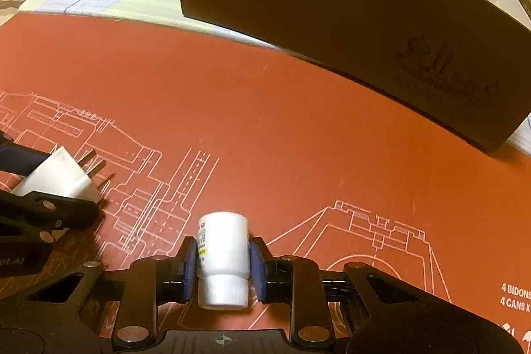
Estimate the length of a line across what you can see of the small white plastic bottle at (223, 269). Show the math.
True size ≈ 4.4 cm
Endpoints: (222, 211), (224, 310)
Size in the image = √((224 - 222)² + (310 - 211)²) = 99 px
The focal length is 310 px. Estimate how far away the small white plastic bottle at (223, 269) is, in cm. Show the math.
Distance = focal length × true size / size in the image = 310 × 4.4 / 99 = 13.8 cm
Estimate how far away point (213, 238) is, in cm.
13.2
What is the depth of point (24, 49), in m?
0.30
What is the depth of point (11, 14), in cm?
90.6
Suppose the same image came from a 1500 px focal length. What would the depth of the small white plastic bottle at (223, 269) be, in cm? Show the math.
Distance = focal length × true size / size in the image = 1500 × 4.4 / 99 = 66.7 cm
